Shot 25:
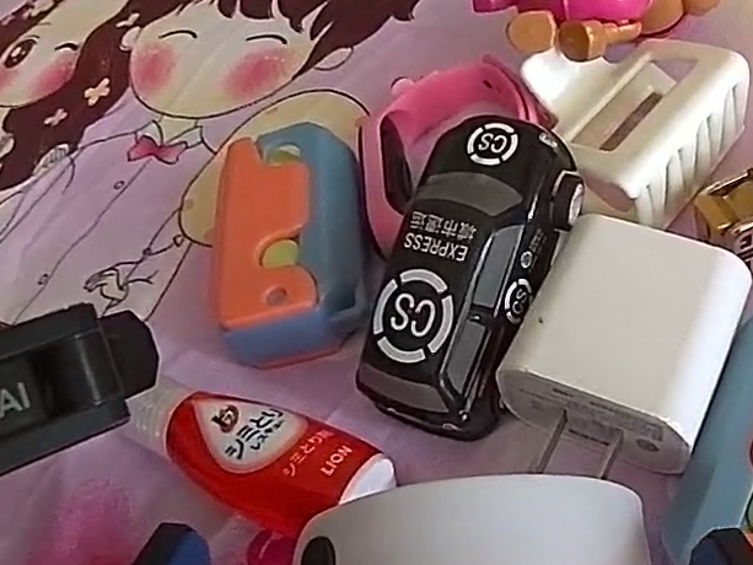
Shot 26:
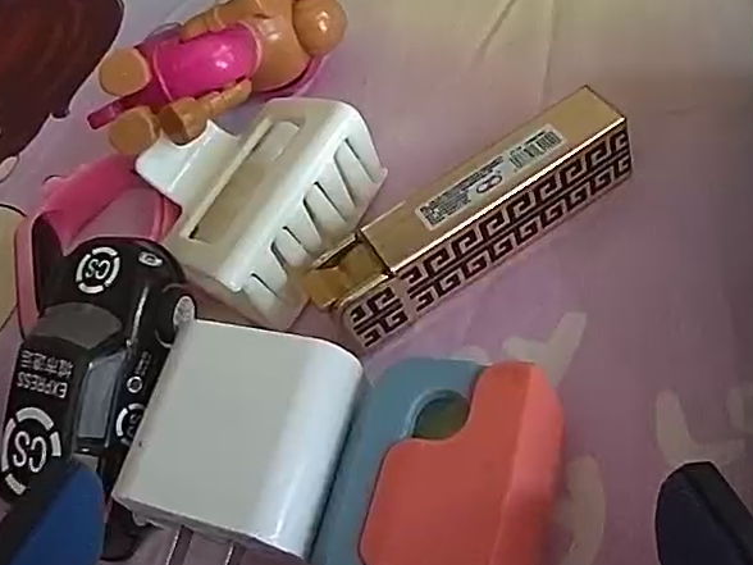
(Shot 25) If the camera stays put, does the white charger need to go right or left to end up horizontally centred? left
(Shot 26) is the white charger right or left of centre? left
